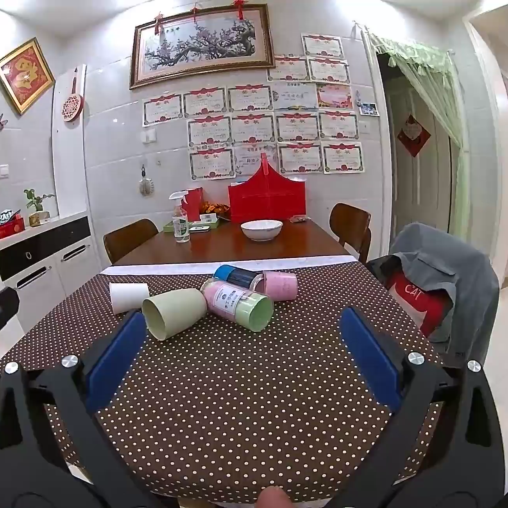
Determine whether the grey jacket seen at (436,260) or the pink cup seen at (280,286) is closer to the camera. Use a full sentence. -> Of the grey jacket seen at (436,260) and the pink cup seen at (280,286), the camera is closer to the pink cup.
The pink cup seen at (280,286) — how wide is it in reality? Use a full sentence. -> The width across the pink cup seen at (280,286) works out to 3.2 inches.
